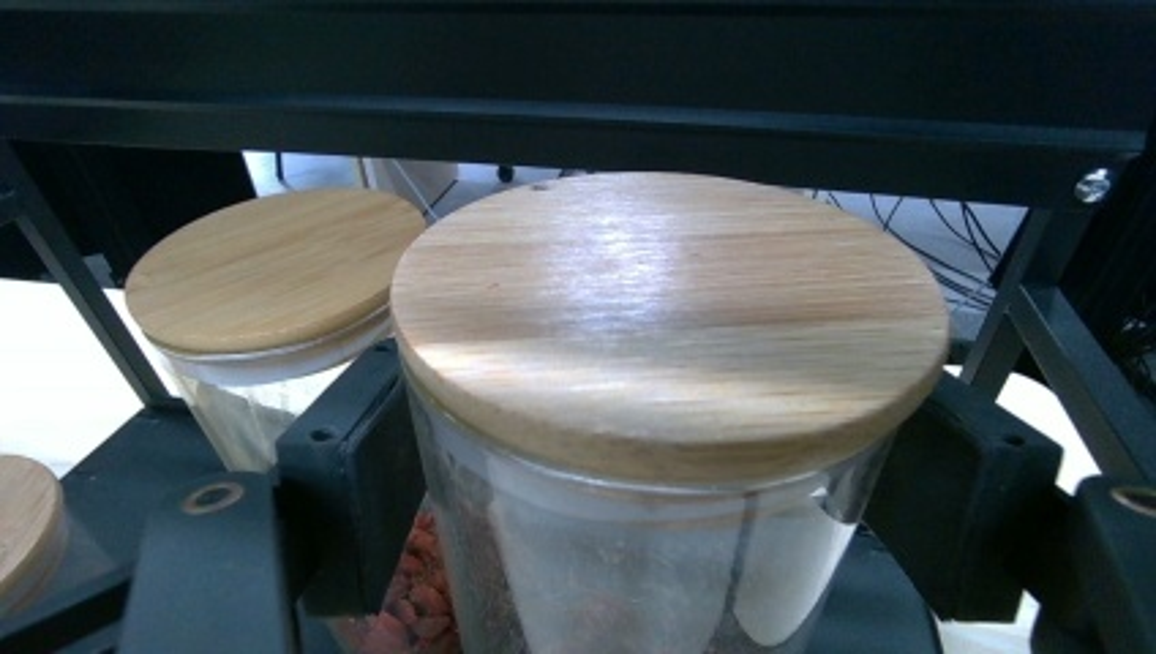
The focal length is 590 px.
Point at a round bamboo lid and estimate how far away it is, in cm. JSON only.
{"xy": [672, 328], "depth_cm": 6.0}
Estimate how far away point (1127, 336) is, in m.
1.102
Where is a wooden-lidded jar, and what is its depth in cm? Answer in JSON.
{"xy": [257, 292], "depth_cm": 12.7}
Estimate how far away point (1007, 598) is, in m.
0.071
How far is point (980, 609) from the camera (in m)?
0.072
